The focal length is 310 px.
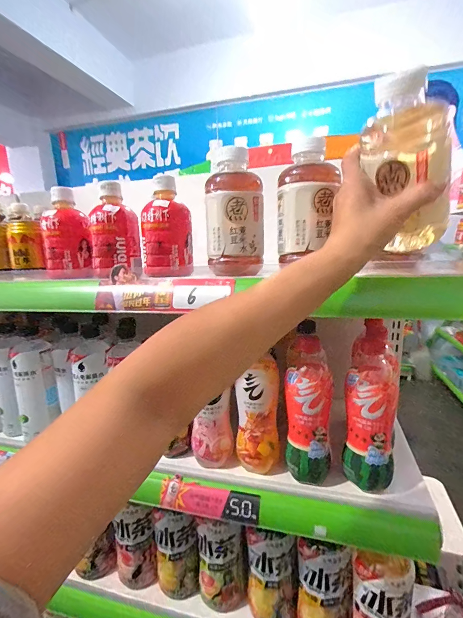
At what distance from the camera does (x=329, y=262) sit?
0.889 feet

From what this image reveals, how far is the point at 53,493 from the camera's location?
0.179 metres

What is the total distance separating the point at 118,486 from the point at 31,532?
0.052 m

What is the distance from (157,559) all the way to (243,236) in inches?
25.12

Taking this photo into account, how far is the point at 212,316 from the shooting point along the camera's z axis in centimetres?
26.2

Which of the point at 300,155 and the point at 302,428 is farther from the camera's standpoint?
the point at 302,428

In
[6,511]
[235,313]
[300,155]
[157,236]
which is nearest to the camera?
[6,511]

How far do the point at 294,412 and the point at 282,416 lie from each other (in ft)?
0.173

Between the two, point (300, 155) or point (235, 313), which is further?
point (300, 155)

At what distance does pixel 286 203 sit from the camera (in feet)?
1.195

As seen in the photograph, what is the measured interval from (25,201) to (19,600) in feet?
2.737

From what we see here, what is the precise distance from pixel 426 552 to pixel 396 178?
43.9 centimetres

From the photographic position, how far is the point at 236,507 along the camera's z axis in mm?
441

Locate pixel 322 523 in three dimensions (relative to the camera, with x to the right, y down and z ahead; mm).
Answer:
(121, 284, 410)

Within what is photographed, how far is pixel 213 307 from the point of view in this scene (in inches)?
10.59

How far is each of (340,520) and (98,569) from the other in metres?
0.546

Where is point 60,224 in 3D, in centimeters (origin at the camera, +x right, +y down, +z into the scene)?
(-26.0, -12.8, 47.1)

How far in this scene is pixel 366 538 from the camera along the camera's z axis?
1.318 feet

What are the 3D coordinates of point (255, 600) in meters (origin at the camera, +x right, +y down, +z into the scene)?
(0.042, 0.506, 0.539)

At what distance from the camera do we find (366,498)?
41.5cm

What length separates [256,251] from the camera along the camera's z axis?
39.2 cm

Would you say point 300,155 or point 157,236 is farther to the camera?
point 157,236

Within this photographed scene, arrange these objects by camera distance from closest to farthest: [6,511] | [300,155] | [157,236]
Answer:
[6,511]
[300,155]
[157,236]
